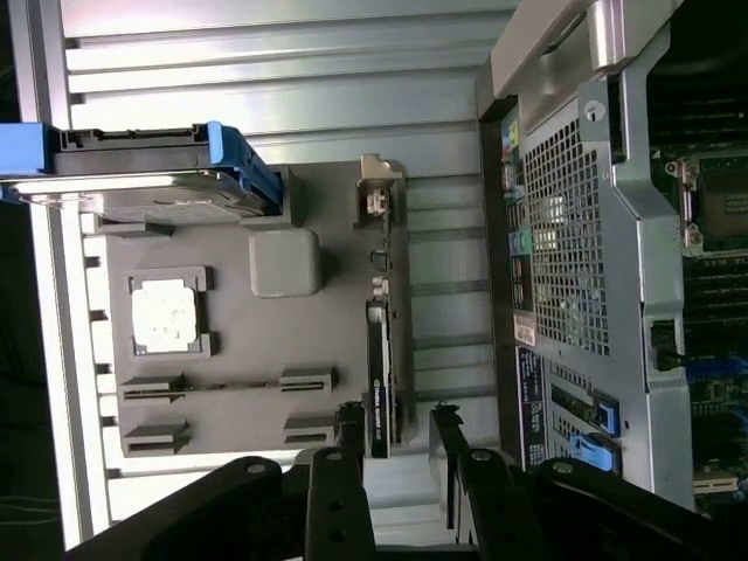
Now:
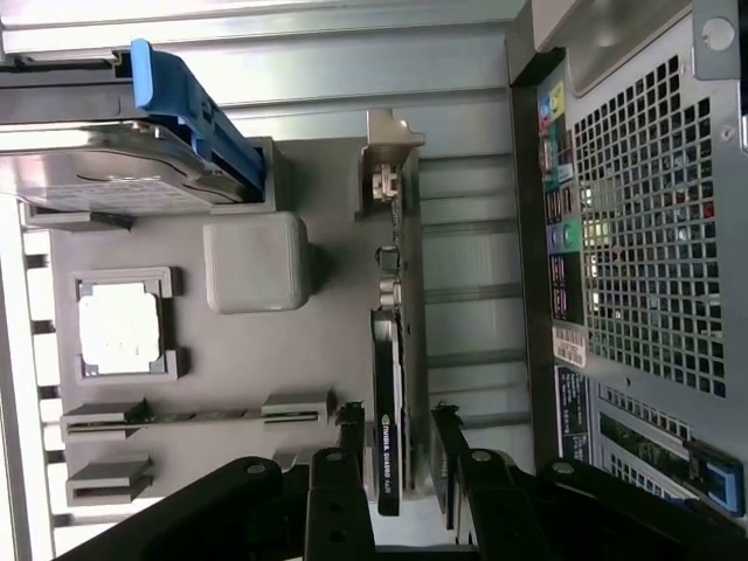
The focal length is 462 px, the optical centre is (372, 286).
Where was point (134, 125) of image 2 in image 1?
[205, 172]
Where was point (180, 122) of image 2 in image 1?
[235, 169]
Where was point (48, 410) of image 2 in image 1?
[103, 383]
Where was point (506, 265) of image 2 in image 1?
[477, 265]
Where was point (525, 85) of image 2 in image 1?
[490, 121]
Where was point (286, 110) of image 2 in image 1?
[296, 137]
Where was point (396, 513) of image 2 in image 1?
[385, 456]
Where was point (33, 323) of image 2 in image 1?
[90, 312]
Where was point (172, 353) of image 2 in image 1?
[206, 336]
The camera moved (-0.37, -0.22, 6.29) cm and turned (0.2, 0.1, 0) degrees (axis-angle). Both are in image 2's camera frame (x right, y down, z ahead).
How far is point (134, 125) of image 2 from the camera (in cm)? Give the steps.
Same point in image 1: (205, 172)
Lens distortion: small
With the camera's turn undone = (205, 172) rotated by (-0.2, -0.1, 0) degrees = (204, 174)
Shift in x = 204 - 134 = 70 px
Pixels from centre = 204 - 372 = -168 px
Depth = (focal length * move right - pixels from centre * move ahead) / shift = (462 * (-0.37) - (-168) * 6.29) / 70 = (-170.94 - (-1056.72)) / 70 = 885.78 / 70 = 12.7 cm
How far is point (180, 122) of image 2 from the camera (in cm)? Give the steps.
Same point in image 1: (235, 169)
Lens distortion: small
With the camera's turn undone = (235, 169) rotated by (-0.2, -0.1, 0) degrees = (234, 171)
Shift in x = 234 - 180 = 54 px
Pixels from centre = 234 - 372 = -138 px
Depth = (focal length * move right - pixels from centre * move ahead) / shift = (462 * (-0.37) - (-138) * 6.29) / 54 = (-170.94 - (-868.02)) / 54 = 697.08 / 54 = 12.9 cm
